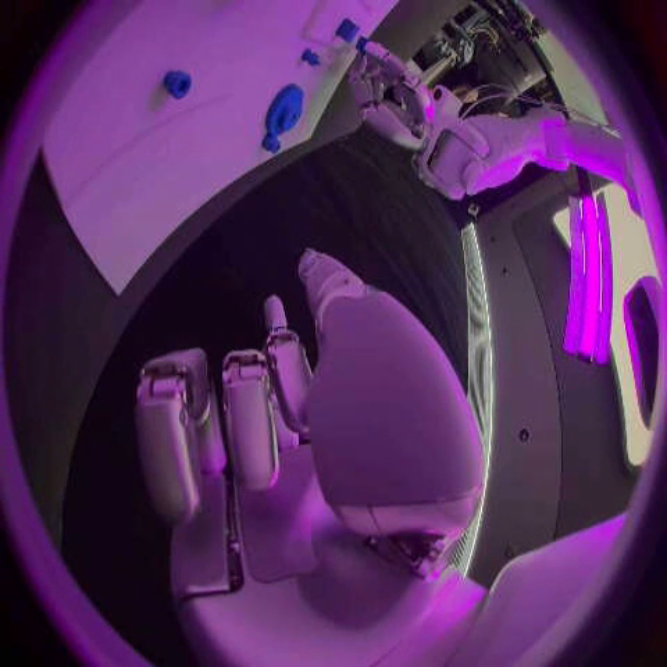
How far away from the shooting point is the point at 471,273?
2.042 m

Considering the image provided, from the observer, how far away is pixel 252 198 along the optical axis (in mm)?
278

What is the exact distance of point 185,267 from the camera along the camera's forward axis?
0.669 ft

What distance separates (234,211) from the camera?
255 mm

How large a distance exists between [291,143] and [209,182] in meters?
0.185

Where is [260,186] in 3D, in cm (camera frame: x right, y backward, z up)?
(-12.6, -28.9, 21.5)

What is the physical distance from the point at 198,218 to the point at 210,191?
5.3 centimetres

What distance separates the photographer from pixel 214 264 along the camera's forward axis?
0.238 metres

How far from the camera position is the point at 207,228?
22.4 centimetres

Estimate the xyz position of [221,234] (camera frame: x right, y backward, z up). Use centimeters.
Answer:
(-16.4, -24.2, 12.1)

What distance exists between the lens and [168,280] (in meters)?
0.187

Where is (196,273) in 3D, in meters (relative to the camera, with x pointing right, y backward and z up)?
(-0.185, -0.217, 0.068)

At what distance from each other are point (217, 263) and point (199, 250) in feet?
0.103

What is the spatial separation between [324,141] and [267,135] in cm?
34.4

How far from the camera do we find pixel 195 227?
0.204m

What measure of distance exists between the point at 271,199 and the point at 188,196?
195 mm

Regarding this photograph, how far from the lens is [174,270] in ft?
0.630
